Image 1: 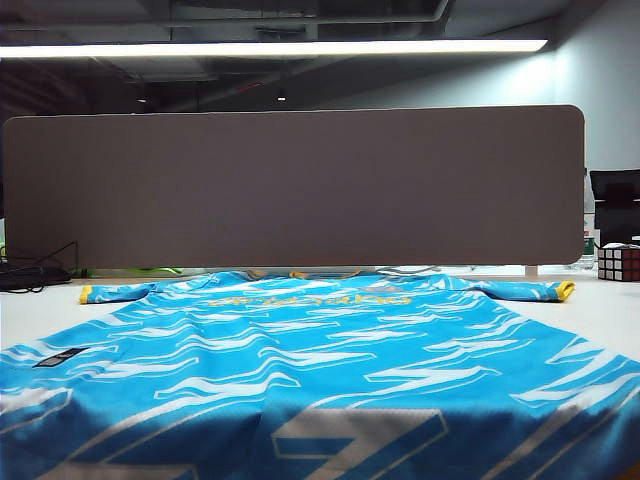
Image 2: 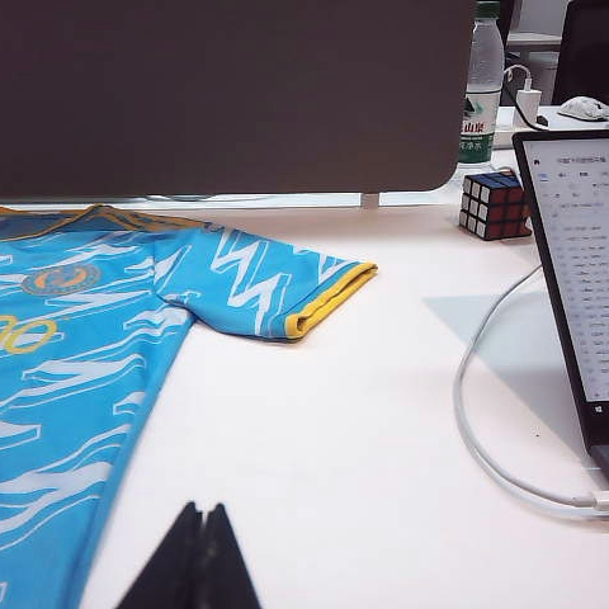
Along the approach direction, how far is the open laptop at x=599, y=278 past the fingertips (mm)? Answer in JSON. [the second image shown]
{"result_mm": 244}
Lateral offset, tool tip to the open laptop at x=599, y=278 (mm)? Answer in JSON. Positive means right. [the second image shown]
{"right_mm": 204}
